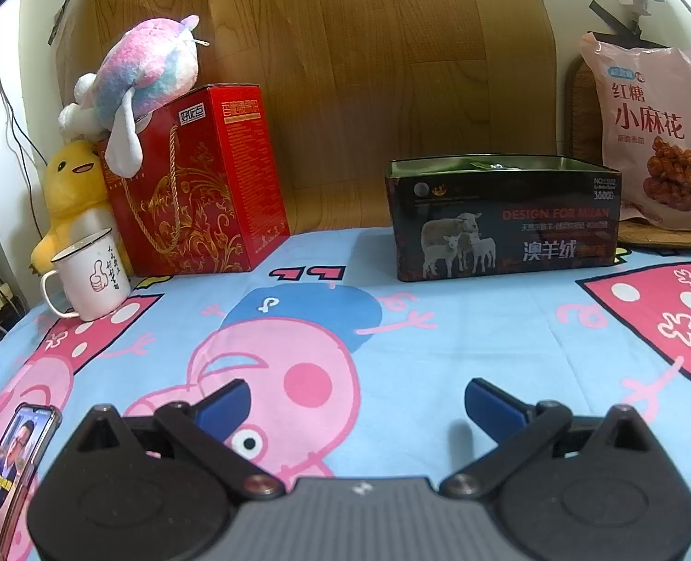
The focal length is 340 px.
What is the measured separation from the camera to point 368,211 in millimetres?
421

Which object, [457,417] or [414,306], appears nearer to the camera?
[457,417]

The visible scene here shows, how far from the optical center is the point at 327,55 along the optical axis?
1.139 ft

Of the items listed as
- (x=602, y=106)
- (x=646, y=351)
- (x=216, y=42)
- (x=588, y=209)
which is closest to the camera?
(x=646, y=351)

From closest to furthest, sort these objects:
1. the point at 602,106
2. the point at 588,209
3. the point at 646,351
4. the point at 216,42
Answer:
1. the point at 646,351
2. the point at 588,209
3. the point at 602,106
4. the point at 216,42

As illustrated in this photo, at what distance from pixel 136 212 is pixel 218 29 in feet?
0.881

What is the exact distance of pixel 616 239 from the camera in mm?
223

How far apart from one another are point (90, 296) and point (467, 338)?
1.210ft

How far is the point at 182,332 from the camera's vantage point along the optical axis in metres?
0.256

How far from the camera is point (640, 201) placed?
0.278 meters

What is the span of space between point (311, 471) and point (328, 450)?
0.044ft

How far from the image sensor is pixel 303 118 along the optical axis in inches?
15.36

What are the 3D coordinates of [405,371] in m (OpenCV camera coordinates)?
(0.033, 0.049, 0.180)

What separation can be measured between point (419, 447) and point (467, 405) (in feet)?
0.094

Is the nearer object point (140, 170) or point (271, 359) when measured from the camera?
point (271, 359)

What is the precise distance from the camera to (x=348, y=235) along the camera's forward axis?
0.381 metres

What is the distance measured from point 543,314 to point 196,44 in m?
0.518

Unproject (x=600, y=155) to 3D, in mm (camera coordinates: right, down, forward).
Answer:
(308, -162, 318)

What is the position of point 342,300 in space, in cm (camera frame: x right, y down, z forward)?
(-0.3, 1.5, 25.6)

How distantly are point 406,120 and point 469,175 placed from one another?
0.186 metres

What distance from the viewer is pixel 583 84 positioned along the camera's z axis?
0.969 feet

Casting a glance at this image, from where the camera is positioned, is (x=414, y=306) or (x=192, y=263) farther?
(x=192, y=263)

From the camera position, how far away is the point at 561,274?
0.234 meters
